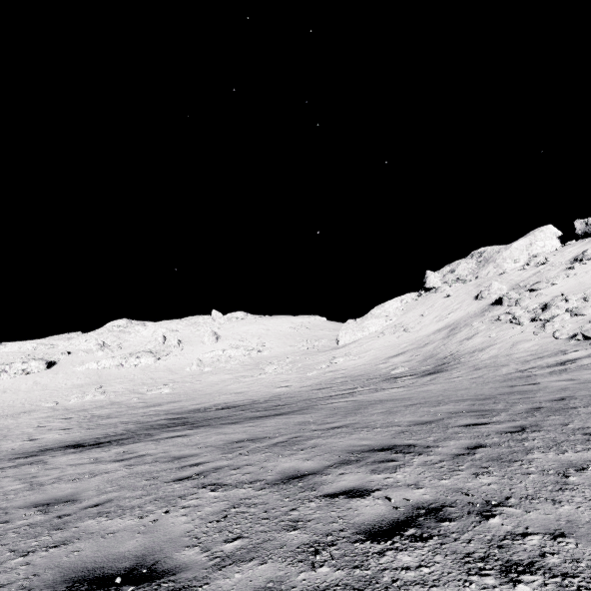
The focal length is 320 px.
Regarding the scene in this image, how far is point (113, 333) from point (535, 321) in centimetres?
6706

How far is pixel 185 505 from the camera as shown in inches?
165

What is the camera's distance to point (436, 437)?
579 centimetres

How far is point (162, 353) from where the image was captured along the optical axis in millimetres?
51793

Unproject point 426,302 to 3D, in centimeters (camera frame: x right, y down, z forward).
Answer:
(1949, 123, 4738)

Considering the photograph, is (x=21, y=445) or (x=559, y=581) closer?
(x=559, y=581)

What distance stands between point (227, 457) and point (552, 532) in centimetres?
579

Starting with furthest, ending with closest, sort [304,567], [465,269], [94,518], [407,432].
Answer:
[465,269], [407,432], [94,518], [304,567]

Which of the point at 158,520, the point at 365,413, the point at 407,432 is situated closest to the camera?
the point at 158,520

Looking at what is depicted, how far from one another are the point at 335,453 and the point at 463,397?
303 inches

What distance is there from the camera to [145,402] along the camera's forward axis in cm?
3249

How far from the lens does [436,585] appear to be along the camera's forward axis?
6.64ft

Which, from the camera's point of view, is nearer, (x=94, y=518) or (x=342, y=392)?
(x=94, y=518)

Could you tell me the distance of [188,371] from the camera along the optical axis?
147ft

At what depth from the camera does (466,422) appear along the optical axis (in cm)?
688

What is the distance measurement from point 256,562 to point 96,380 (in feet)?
163

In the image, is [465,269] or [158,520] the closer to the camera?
[158,520]

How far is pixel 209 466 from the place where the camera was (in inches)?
245

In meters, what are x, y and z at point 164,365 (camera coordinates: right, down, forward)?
(-19.64, 10.64, 47.82)

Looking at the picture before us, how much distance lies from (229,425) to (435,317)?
3388 cm

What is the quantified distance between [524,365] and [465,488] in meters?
17.6

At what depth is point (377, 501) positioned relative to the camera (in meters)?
3.44

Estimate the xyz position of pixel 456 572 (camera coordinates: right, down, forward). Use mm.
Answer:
(1072, 1848, 2117)
